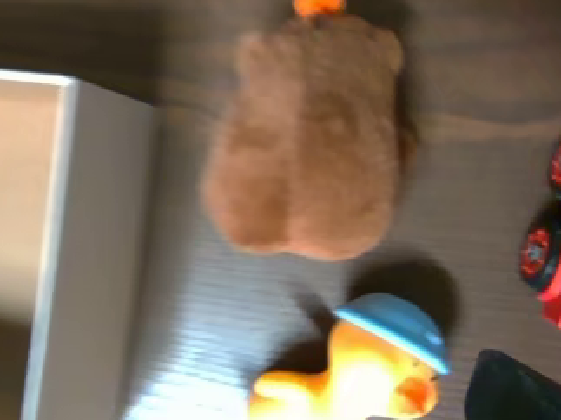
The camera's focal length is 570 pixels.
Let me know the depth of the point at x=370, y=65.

About 243 mm.

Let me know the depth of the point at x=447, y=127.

About 292 mm.

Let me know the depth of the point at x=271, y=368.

About 310 mm.

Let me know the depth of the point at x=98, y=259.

About 255 mm.

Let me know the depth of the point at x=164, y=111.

About 312 mm.

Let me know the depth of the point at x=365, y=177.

About 232 mm.

